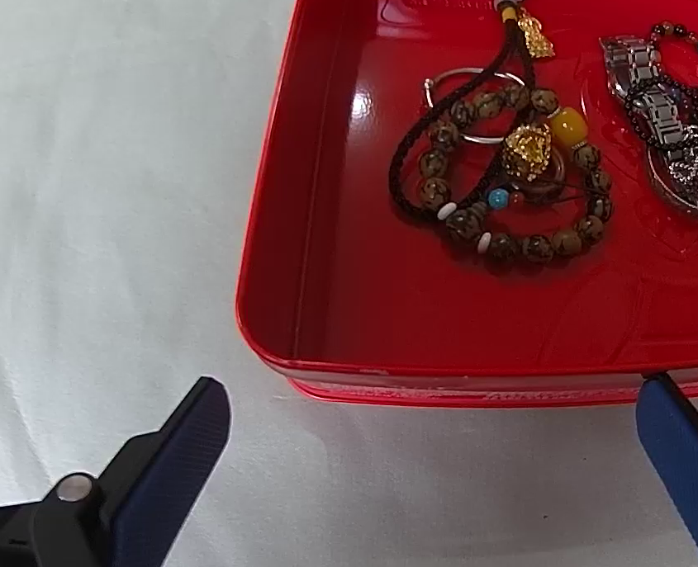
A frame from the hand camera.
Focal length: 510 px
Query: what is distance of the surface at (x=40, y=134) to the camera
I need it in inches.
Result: Around 8.2 in.
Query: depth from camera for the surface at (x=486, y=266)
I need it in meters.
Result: 0.176 m.
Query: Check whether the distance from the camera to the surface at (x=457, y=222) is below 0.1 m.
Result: No.
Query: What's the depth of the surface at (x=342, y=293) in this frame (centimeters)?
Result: Around 17.6 cm.
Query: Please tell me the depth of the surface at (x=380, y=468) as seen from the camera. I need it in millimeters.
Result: I'd say 158 mm.
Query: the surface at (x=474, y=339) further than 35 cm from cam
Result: No.
